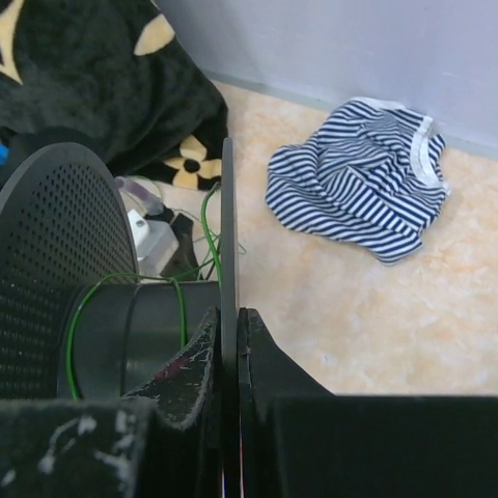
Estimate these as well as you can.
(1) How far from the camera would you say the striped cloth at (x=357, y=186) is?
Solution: 56.8 cm
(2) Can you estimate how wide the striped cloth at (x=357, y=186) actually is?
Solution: 21.6 cm
